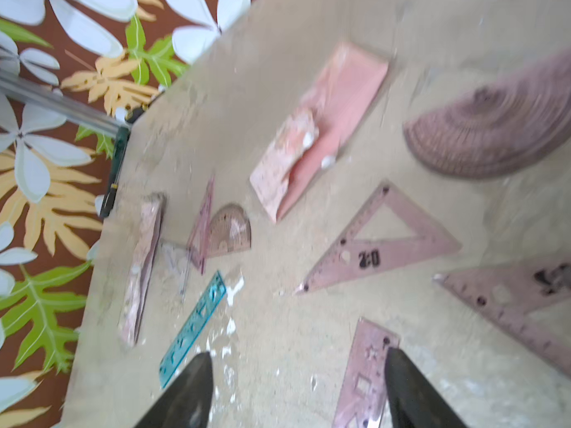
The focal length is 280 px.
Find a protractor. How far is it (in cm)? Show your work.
Pixel: (502, 120)
Opposite edges: (493, 82), (529, 164)
Span in pixels = √((529 − 493)² + (164 − 82)²) = 90 px
Physical span ≈ 5.4 cm
Depth = focal length × physical span / span in pixels = 280 × 5.4 / 90 = 16.8 cm
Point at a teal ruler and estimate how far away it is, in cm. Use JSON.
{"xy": [198, 322], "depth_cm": 32.5}
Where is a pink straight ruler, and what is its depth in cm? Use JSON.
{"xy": [365, 375], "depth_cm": 18.4}
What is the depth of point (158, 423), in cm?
6.5
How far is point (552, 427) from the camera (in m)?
0.125
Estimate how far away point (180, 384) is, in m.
0.077
